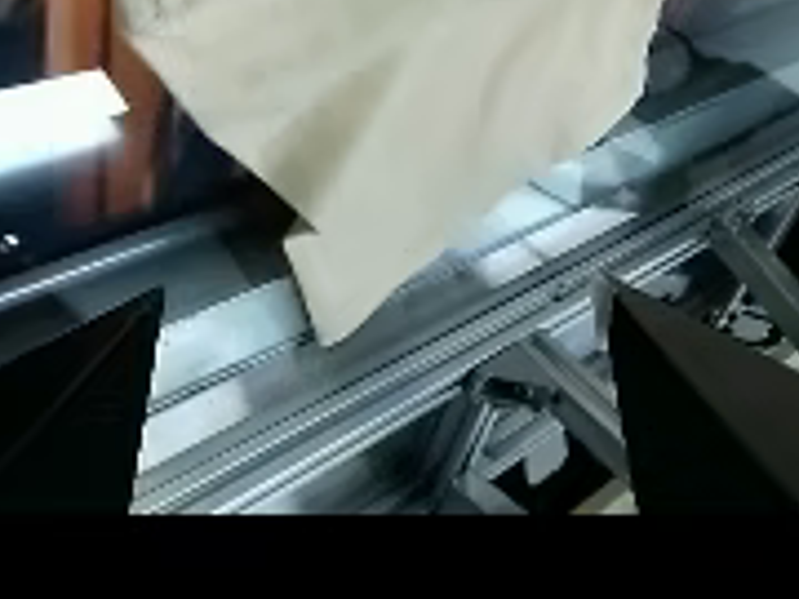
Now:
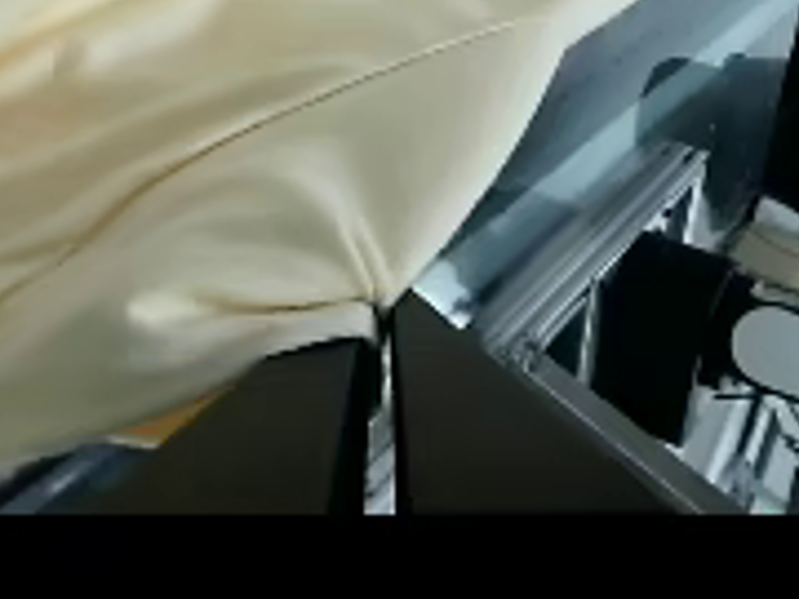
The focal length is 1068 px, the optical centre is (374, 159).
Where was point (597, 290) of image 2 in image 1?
out of view
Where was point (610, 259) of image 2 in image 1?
out of view
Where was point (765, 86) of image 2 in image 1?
out of view
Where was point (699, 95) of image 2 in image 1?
out of view
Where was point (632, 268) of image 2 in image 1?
out of view
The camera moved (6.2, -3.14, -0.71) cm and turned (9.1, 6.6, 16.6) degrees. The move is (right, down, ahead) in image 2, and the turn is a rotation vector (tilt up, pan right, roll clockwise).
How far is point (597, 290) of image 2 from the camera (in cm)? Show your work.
Same point in image 1: out of view, so can't triangulate
Depth by eye ≈ 72.7 cm
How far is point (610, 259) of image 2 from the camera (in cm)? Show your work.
Same point in image 1: out of view, so can't triangulate
Depth by eye ≈ 73.5 cm
